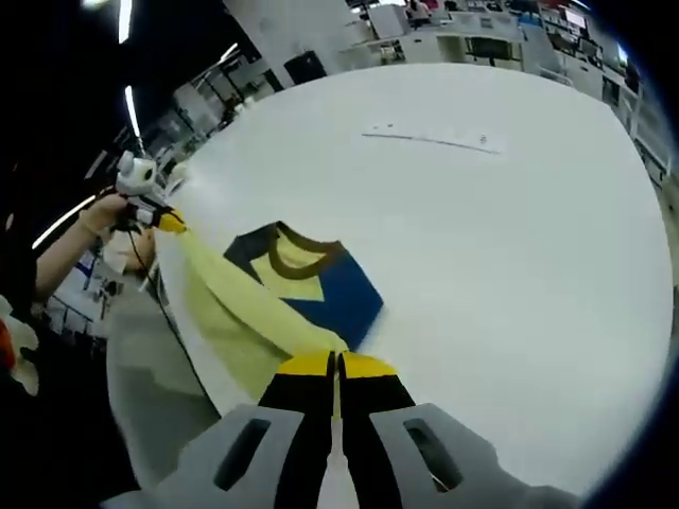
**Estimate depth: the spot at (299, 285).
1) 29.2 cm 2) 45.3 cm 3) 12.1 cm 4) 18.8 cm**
1

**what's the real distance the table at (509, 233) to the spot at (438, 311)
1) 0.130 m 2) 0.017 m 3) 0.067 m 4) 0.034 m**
1

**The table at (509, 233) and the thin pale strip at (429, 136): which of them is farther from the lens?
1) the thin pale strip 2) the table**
1

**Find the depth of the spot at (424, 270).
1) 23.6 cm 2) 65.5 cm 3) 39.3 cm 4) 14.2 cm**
1

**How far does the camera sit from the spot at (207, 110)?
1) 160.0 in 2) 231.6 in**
1

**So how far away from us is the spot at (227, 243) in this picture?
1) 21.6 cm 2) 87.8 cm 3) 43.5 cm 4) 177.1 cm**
3

